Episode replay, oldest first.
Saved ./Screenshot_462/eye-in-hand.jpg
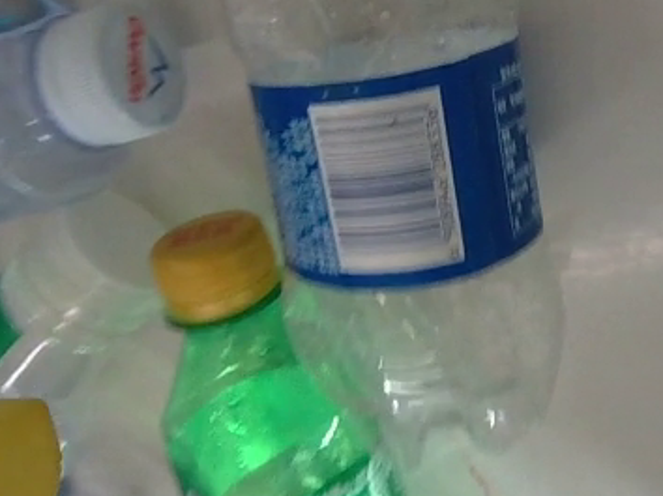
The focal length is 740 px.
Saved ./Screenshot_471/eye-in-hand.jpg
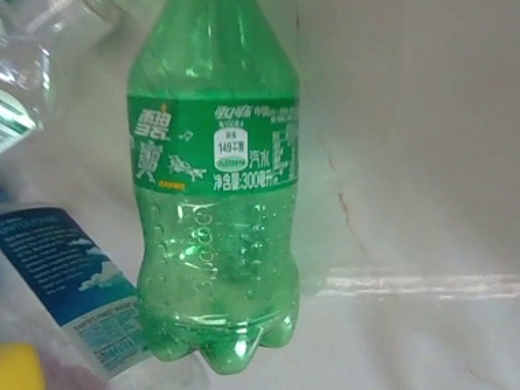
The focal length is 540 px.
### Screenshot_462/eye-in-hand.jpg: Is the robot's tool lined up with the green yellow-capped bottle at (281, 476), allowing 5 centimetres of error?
Nope.

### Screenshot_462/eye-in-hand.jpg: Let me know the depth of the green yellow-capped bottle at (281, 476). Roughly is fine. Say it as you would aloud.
Eighteen centimetres.

